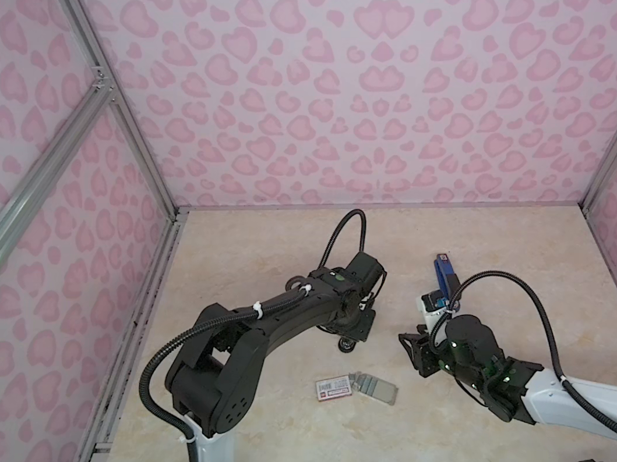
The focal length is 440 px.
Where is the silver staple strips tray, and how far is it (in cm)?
(373, 387), 90.0 cm
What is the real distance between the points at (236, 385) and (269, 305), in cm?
11.9
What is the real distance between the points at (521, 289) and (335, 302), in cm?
30.8
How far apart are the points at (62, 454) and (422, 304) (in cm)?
73.4
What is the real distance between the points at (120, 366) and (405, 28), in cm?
95.8
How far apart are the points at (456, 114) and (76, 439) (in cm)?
108.2
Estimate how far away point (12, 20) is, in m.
0.713
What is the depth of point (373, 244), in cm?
115.2
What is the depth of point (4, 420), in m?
0.697
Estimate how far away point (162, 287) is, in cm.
107.2
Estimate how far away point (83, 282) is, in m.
0.894
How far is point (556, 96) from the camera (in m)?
1.021
